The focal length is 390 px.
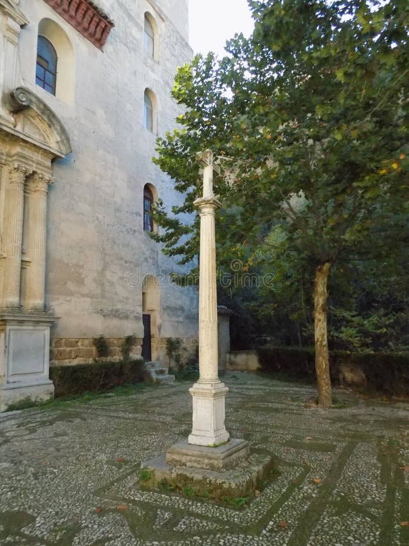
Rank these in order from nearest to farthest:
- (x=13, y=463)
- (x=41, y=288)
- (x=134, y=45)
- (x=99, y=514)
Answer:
(x=99, y=514)
(x=13, y=463)
(x=41, y=288)
(x=134, y=45)

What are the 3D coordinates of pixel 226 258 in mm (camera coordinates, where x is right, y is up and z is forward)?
(454, 309, 8141)

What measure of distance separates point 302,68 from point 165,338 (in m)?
10.1

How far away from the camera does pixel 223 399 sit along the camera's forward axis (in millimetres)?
4426

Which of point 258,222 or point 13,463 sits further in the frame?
point 258,222

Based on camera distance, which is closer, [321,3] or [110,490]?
[110,490]

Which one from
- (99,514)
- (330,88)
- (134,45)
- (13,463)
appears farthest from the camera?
(134,45)

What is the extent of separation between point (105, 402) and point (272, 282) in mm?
4908

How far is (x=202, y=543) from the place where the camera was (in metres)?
2.81

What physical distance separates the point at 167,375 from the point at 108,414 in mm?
5873

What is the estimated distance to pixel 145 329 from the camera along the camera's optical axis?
14.5m

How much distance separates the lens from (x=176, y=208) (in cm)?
1141

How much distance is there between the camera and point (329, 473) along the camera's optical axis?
4.25 meters

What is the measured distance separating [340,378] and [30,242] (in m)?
9.54

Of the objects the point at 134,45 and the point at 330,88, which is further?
the point at 134,45

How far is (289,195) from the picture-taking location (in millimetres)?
8820

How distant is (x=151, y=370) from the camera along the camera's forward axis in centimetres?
1296

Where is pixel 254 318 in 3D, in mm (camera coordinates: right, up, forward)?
(2351, -2110, 18266)

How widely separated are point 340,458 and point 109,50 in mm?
13588

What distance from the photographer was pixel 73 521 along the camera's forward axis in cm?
320

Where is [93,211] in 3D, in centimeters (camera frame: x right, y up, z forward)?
(-329, 182, 1154)

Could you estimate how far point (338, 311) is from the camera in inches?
434

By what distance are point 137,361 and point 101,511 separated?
9.05 meters
